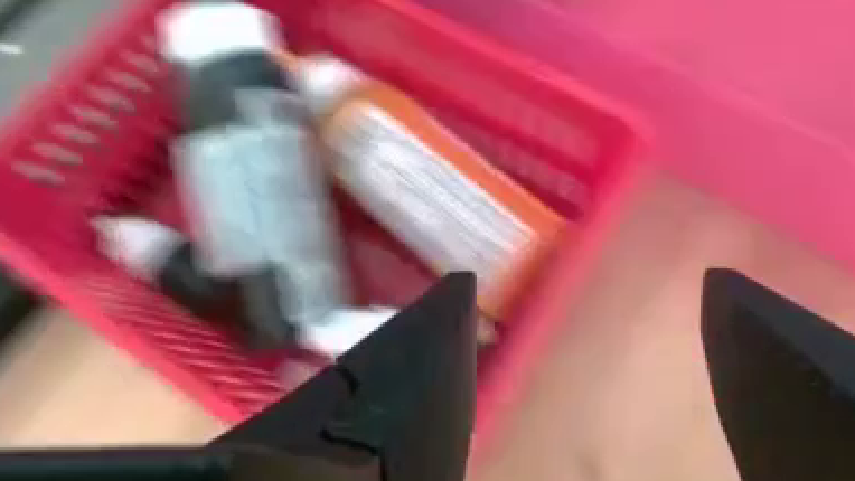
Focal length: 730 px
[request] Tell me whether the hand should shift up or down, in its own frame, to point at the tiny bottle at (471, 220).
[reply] The gripper should go down.
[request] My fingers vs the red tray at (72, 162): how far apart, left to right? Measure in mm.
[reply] Maybe 139 mm to the left.
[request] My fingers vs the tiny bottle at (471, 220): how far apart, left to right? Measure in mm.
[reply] Maybe 23 mm to the left.
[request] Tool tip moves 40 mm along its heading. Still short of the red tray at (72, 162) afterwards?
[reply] Yes.
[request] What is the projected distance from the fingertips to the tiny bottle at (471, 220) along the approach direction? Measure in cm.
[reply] Close to 8.4 cm.
